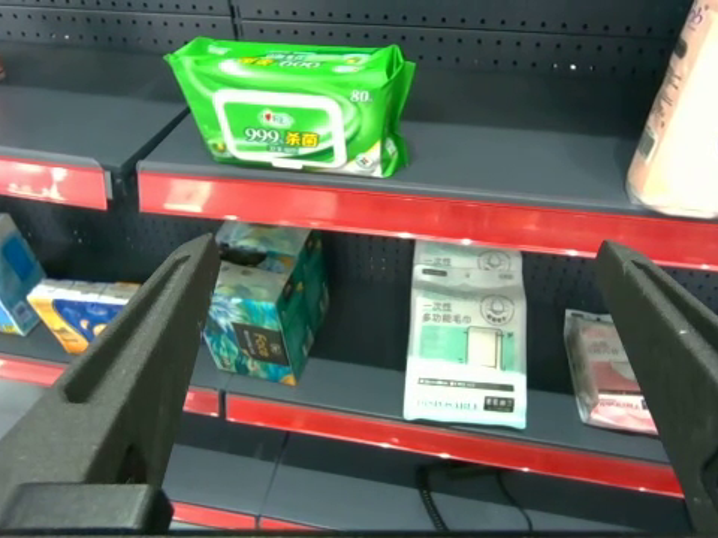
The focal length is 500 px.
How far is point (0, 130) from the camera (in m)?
0.495
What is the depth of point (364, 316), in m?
0.809
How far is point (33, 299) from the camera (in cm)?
64.1
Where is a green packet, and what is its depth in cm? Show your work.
Location: (295, 105)
Edge pixels: (188, 102), (401, 111)
Apparent size = √((401 - 188)² + (111 - 102)²) = 213 px
Physical size ≈ 17.7 cm
Depth = focal length · physical size / apparent size = 500 · 17.7 / 213 = 41.5 cm
